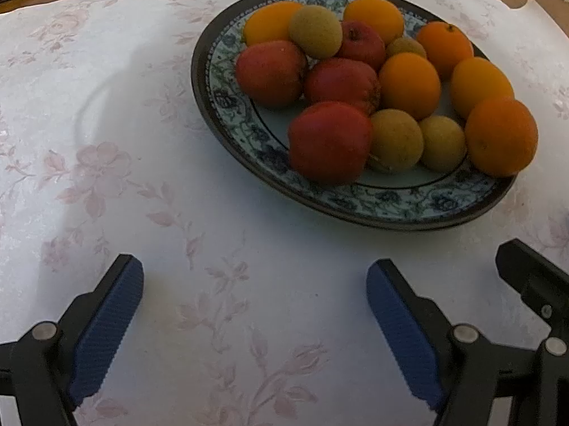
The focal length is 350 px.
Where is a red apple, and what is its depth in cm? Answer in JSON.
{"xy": [331, 134], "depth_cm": 11.6}
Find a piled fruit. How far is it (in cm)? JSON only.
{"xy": [372, 85], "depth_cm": 13.4}
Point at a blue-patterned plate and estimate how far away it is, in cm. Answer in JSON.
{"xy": [413, 200], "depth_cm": 13.0}
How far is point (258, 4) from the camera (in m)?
0.194
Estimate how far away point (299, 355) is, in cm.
10.5
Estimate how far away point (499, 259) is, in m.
0.113
